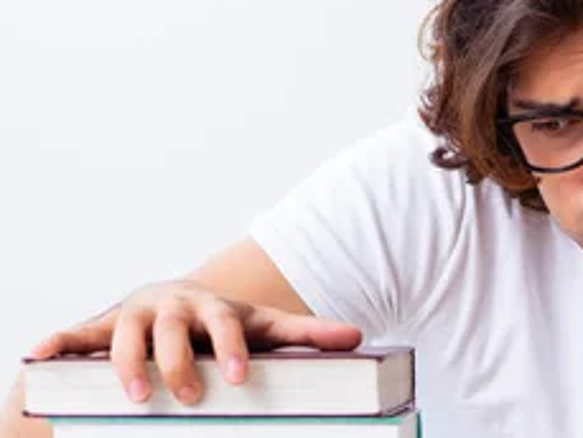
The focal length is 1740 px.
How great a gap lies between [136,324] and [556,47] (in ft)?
1.67

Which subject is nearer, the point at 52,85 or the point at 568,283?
the point at 568,283

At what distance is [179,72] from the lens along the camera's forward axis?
419 centimetres

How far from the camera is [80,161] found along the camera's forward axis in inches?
167

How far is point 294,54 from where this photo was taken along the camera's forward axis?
415 centimetres

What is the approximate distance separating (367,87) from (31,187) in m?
0.84

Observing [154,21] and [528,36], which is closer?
[528,36]

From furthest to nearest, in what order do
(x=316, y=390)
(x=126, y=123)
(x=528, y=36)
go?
1. (x=126, y=123)
2. (x=528, y=36)
3. (x=316, y=390)

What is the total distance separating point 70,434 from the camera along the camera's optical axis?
42.8 inches

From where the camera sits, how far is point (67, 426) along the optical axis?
109 centimetres

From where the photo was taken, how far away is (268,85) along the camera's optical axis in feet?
13.6

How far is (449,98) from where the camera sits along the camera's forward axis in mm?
1568

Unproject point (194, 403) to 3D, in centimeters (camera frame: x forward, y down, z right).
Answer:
(107, 11, -6)

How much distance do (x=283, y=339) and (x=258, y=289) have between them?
1.56ft

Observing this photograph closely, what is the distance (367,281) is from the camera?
1600 mm

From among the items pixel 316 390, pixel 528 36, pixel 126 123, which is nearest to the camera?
pixel 316 390

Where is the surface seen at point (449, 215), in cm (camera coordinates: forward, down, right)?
(160, 0, 15)

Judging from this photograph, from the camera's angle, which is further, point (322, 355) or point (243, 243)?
point (243, 243)

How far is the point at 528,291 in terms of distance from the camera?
1.58 metres

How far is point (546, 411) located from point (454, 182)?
230 millimetres

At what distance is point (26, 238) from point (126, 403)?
322 centimetres

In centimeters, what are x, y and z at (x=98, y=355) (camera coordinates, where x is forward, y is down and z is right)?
(110, 9, -12)

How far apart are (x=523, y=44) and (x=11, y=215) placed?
9.66 ft
